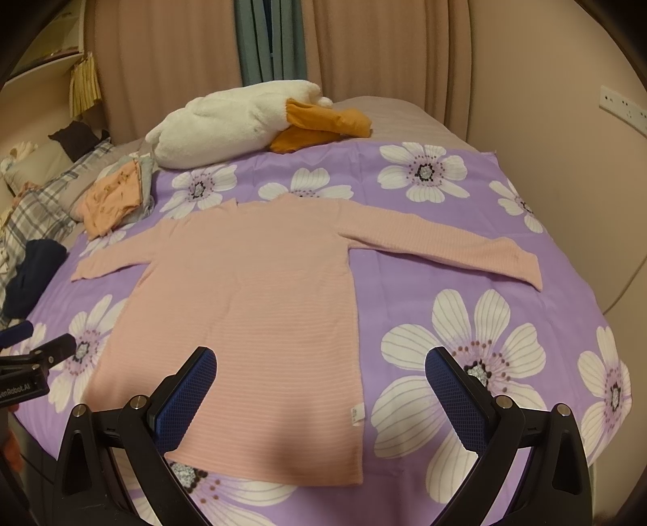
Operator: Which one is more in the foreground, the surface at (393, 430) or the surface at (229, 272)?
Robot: surface at (393, 430)
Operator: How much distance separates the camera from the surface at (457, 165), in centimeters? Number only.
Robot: 52.2
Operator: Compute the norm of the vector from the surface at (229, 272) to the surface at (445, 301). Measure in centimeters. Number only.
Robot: 31.6
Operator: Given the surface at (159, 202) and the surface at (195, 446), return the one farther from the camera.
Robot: surface at (159, 202)
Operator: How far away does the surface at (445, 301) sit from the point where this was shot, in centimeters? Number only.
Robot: 30.1
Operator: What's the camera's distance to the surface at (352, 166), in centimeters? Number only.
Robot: 54.8
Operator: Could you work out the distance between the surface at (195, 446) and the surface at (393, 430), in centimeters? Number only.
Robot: 20.3
